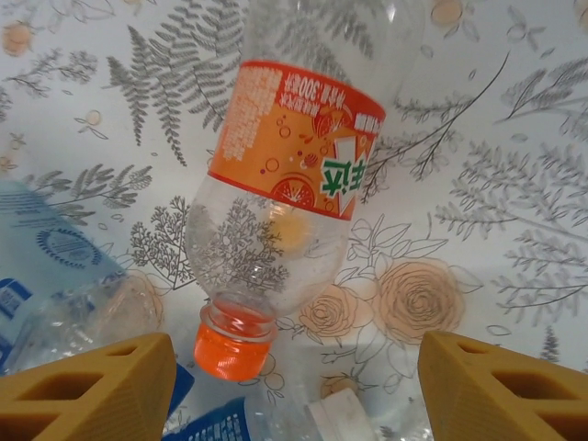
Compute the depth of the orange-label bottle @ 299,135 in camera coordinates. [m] Looks like 0.112 m.
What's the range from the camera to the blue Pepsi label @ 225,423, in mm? Its depth is about 143 mm.
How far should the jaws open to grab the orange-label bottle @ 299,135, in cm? Around 5.1 cm across.
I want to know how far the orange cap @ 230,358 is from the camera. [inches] Looks like 5.3 in.
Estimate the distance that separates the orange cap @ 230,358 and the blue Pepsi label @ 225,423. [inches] The distance is about 1.2 in.
